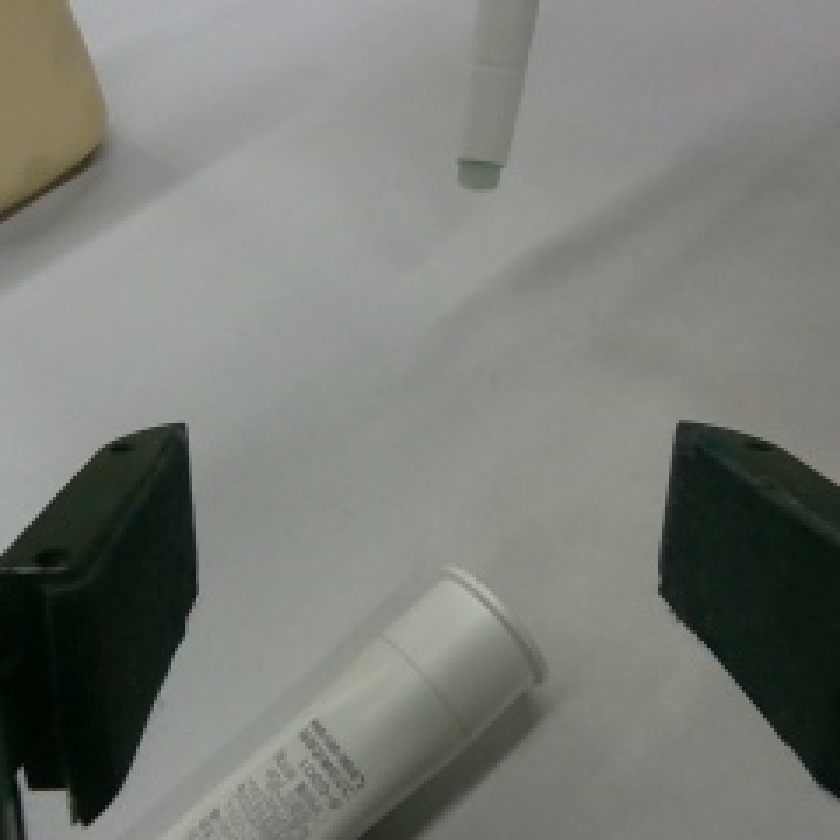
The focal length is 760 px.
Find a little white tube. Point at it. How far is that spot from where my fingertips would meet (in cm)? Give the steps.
Where the fingertips would meet: pixel (431, 470), depth: about 11.4 cm
Little white tube: pixel (446, 666), depth: about 12.7 cm
Forward = object depth - fingertip depth = 12.7 - 11.4 = 1.3 cm
Right of the fingertips: about 0.4 cm
Down from the fingertips: about 3.4 cm
Straight-line distance = sqrt(forward^2 + right^2 + down^2) = sqrt(1.3^2 + 0.4^2 + 3.4^2) = 3.7 cm
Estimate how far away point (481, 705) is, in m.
0.127
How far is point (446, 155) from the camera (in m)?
0.244
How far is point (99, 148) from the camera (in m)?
0.263
